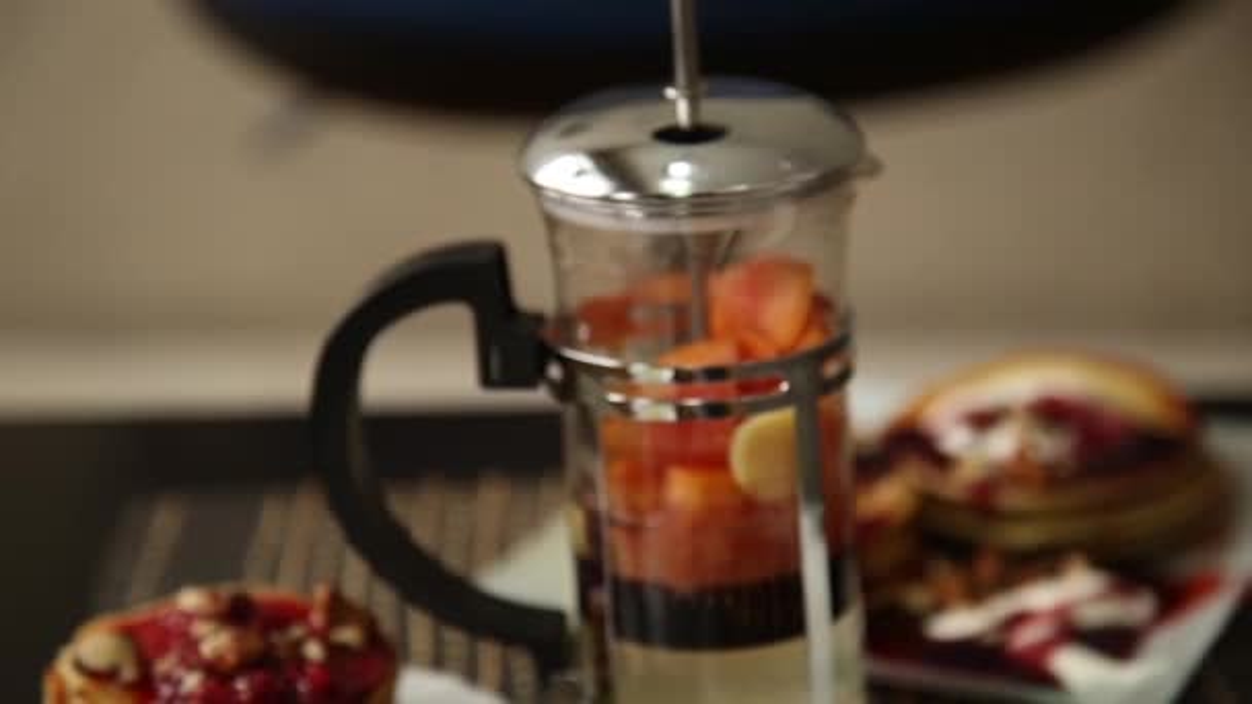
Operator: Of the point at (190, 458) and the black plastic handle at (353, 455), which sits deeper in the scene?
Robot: the point at (190, 458)
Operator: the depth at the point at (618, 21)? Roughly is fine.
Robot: approximately 96 centimetres
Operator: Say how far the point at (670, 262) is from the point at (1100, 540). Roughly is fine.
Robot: approximately 23 centimetres
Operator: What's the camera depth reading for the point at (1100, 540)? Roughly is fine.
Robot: approximately 106 centimetres
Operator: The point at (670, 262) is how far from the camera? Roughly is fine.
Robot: approximately 91 centimetres
